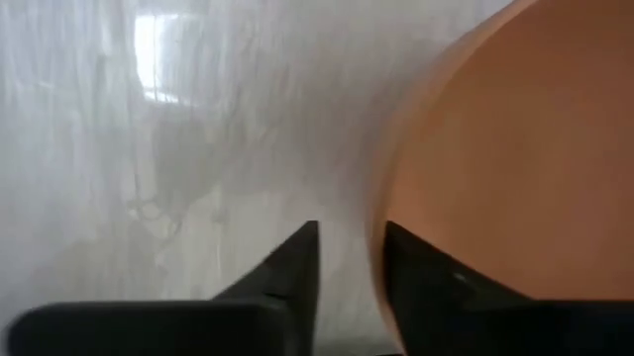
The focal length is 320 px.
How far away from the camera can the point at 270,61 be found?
124 mm

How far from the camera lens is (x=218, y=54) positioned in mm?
120

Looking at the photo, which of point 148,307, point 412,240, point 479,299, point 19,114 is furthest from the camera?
point 19,114

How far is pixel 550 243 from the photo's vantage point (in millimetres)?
146

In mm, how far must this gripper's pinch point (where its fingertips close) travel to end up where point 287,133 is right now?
51

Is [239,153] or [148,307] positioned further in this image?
[239,153]

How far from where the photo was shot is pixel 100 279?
0.417ft

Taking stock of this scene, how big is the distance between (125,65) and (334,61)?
0.077m

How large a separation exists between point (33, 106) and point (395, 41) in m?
0.137

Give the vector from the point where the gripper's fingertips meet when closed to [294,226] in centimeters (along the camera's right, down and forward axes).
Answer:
(-2.2, 0.2, 3.5)

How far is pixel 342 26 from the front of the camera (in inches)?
5.04

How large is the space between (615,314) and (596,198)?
144mm

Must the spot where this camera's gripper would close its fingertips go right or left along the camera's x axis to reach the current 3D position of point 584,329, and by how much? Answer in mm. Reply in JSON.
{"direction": "right", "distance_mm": 19}

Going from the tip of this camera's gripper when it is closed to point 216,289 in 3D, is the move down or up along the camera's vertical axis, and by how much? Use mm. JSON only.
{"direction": "down", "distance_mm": 29}

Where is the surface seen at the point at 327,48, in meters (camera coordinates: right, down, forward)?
(0.003, -0.053, 0.129)

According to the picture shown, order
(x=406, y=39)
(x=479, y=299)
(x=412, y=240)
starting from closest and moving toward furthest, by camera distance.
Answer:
(x=479, y=299) < (x=412, y=240) < (x=406, y=39)

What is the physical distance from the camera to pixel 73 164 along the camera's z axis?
0.379 feet

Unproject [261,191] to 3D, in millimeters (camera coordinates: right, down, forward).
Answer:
(-25, 5, 136)

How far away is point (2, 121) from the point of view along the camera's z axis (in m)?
0.107

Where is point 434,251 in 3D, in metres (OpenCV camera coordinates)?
(0.028, 0.018, 0.080)

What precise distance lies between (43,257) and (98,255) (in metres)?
0.018

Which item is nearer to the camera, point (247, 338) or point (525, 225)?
point (247, 338)

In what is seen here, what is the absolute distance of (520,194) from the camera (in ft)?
0.473

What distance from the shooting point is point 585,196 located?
0.144 meters

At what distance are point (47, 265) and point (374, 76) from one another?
5.88 inches

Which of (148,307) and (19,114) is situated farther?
(19,114)

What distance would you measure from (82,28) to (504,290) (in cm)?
14.4
